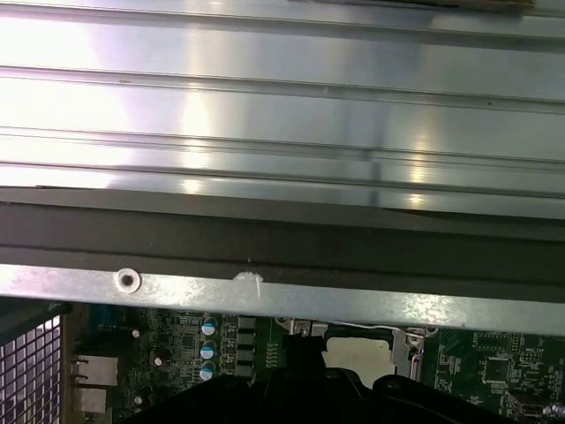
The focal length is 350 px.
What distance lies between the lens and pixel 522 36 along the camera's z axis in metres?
0.232

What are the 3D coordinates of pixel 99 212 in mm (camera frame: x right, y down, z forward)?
(-34, -1, 65)

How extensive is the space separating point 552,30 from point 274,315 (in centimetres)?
28.2

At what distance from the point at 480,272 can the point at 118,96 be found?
241mm

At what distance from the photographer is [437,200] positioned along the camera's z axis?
0.820 ft

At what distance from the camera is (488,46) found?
0.233m

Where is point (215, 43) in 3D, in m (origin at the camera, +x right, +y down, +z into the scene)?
(-0.044, -0.114, 0.230)

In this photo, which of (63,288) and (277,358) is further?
(277,358)

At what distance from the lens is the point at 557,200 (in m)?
0.248

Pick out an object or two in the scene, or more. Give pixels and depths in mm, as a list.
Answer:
- cpu (357, 354): 215 mm

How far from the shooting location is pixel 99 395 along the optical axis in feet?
0.644

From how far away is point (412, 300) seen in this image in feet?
0.222

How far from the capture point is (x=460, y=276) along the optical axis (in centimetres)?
6.8

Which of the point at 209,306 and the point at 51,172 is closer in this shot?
the point at 209,306

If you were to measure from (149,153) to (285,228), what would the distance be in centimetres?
20.5

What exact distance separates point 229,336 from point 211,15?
0.681 ft

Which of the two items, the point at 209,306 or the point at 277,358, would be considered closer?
the point at 209,306

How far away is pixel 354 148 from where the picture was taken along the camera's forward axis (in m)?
0.246
